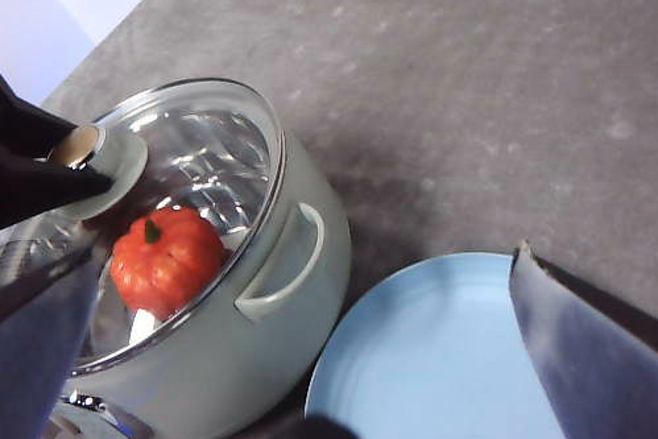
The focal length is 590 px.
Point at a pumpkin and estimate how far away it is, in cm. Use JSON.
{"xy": [165, 257], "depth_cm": 40.9}
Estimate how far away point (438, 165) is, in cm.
49.2
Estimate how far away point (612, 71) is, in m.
0.479
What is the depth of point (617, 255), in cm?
38.2
